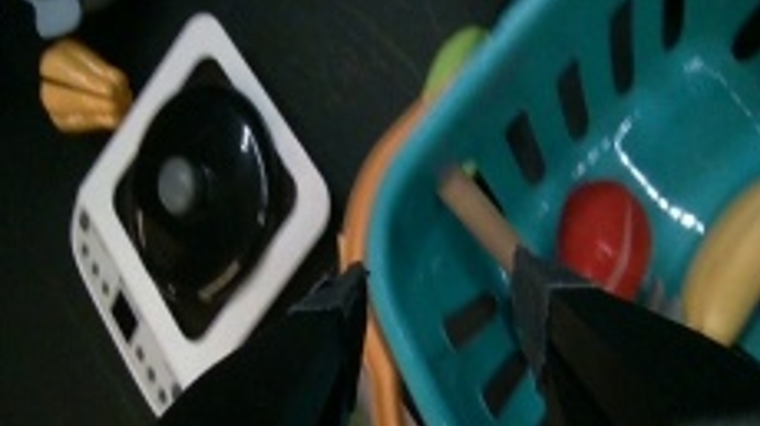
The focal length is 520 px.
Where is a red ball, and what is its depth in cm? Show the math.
Position in the image: (606, 236)
Endpoints: (560, 241), (649, 241)
Span in the image = 649 - 560 = 89 px
True span ≈ 4.4 cm
Distance = focal length · true span / span in the image = 520 · 4.4 / 89 = 25.7 cm
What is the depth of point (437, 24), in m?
0.342
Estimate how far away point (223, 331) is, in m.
0.346
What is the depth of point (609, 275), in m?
0.261
